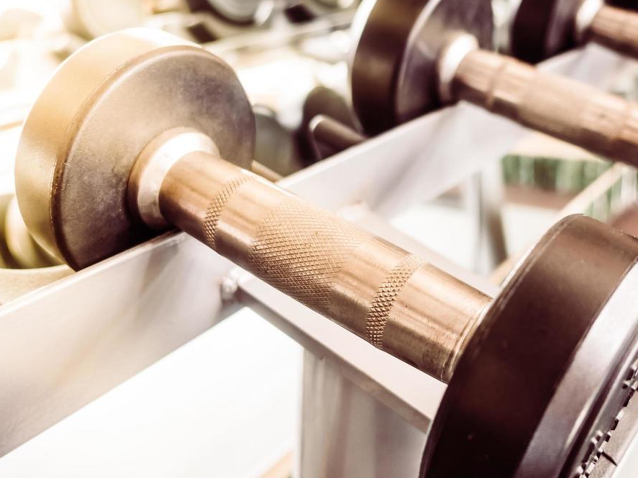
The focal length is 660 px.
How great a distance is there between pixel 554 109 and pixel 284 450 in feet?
2.61

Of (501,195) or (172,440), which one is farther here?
(501,195)

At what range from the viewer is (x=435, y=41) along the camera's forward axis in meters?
0.59

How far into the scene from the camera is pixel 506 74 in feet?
1.92

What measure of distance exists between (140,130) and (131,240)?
0.07 metres

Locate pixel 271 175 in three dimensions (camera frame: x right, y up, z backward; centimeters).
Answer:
(-3, 5, -50)

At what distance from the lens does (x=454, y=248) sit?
1655 mm

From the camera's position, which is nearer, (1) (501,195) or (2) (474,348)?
(2) (474,348)

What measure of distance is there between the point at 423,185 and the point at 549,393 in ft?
1.25

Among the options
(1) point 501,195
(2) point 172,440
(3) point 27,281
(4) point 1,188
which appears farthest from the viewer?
(1) point 501,195

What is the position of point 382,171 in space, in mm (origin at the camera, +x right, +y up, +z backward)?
(53, 56, -548)

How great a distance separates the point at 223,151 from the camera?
1.51 feet

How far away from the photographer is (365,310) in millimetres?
326

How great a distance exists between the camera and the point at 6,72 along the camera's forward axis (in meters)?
0.75

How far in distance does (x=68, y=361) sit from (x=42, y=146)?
4.6 inches

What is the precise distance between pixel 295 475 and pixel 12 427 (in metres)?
0.26

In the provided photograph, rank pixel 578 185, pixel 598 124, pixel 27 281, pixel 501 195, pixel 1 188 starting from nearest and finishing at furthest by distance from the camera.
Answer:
pixel 27 281, pixel 598 124, pixel 1 188, pixel 501 195, pixel 578 185

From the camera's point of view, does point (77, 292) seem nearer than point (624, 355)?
No

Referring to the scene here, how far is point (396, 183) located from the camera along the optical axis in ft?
1.87

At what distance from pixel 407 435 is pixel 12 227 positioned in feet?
1.20

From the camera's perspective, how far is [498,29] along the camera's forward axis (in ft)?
3.54

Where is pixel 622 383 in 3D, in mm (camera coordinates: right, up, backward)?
(135, -64, -280)

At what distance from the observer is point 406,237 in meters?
0.49
